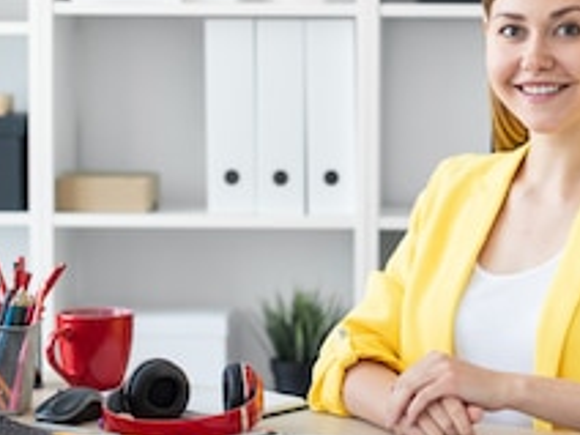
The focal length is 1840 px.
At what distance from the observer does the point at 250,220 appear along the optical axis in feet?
11.9

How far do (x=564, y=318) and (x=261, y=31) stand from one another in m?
1.47

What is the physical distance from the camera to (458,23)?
12.7 feet

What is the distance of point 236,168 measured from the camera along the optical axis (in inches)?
144

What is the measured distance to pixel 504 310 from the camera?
2374 millimetres

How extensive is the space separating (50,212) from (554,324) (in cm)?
157

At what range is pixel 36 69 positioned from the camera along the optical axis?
3619mm

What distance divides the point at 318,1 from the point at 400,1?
27cm

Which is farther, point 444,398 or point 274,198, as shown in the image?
point 274,198

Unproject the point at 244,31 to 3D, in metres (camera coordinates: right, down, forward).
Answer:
(-0.09, -0.37, 3.63)

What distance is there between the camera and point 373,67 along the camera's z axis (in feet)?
11.7

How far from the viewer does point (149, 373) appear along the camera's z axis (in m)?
2.18

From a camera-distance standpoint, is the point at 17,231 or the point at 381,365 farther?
the point at 17,231

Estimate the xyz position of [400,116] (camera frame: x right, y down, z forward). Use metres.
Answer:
(0.24, -0.21, 3.90)

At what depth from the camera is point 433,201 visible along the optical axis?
2521 millimetres

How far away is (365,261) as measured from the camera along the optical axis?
11.9 ft

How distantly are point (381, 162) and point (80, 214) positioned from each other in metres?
0.67

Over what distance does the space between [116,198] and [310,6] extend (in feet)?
1.80

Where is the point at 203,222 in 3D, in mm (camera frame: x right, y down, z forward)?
(-169, 10, 3620)

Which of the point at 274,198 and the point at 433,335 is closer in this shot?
the point at 433,335

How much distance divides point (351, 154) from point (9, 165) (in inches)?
26.7
